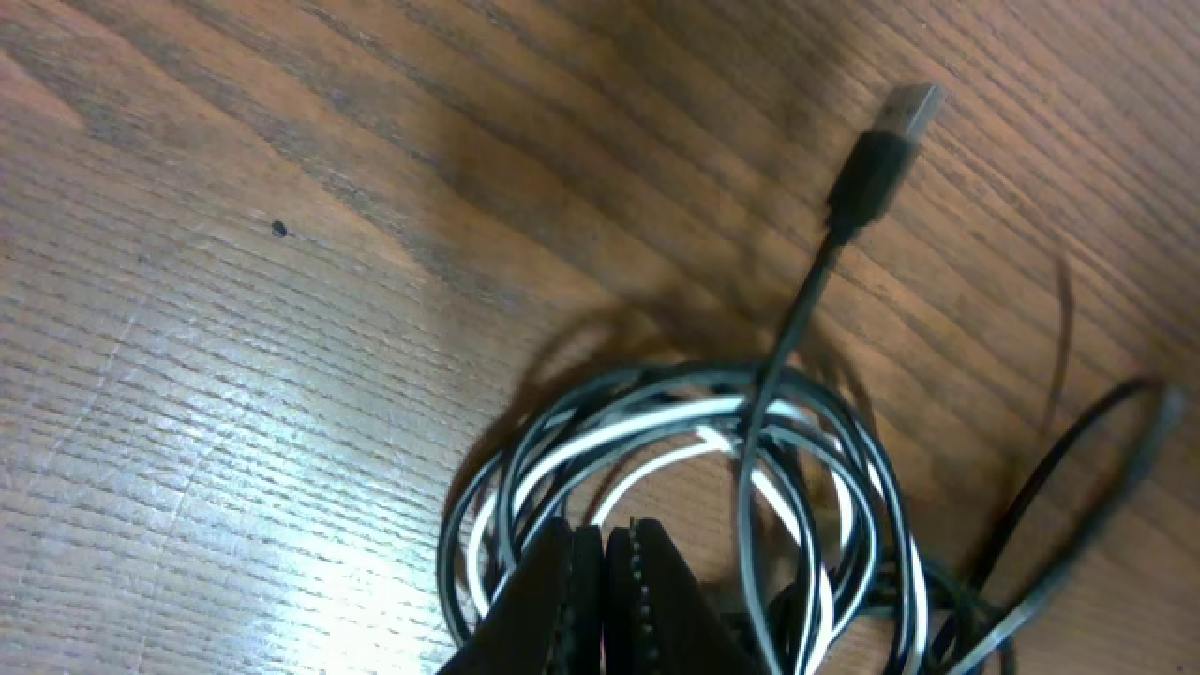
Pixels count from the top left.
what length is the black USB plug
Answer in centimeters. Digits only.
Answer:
4.8
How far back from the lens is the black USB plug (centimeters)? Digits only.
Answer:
17.1
